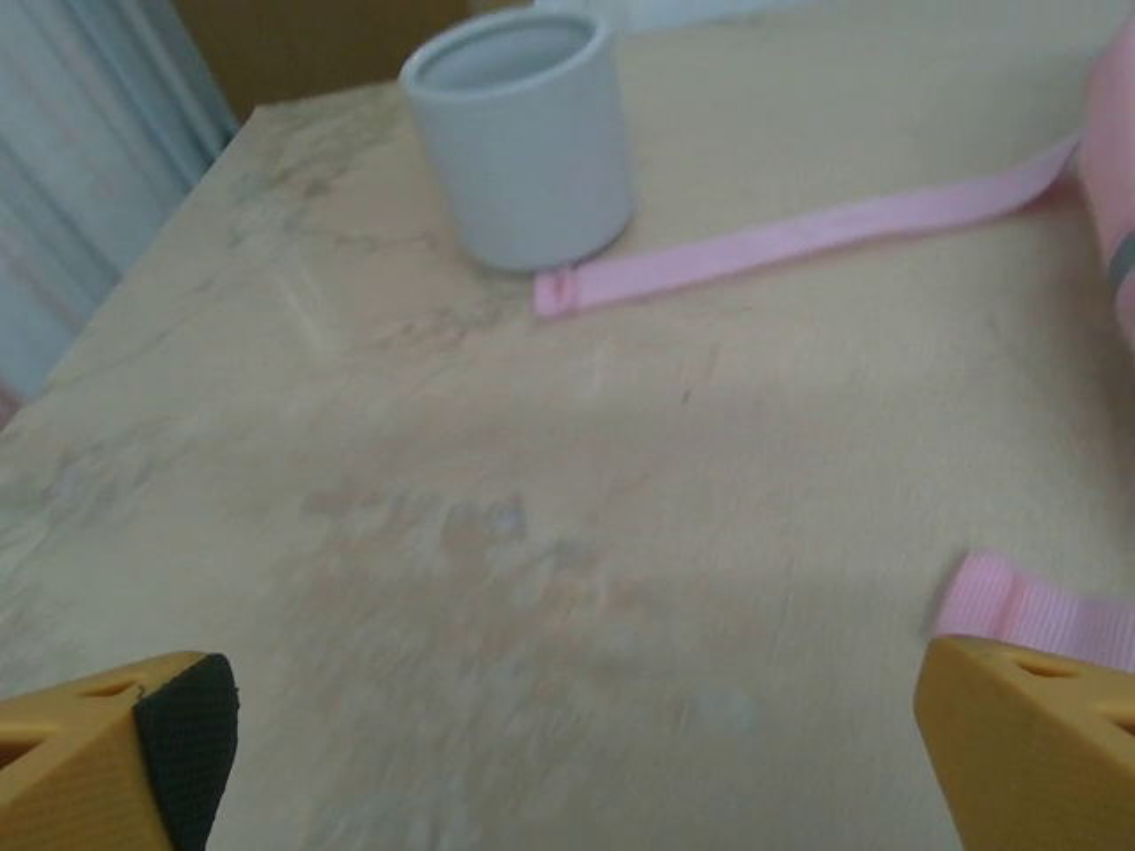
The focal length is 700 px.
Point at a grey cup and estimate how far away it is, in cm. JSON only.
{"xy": [524, 133], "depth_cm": 22.2}
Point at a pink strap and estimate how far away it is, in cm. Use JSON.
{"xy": [816, 236], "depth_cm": 24.7}
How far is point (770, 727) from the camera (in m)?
0.15
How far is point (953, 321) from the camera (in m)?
0.21
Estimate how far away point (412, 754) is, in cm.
15.7
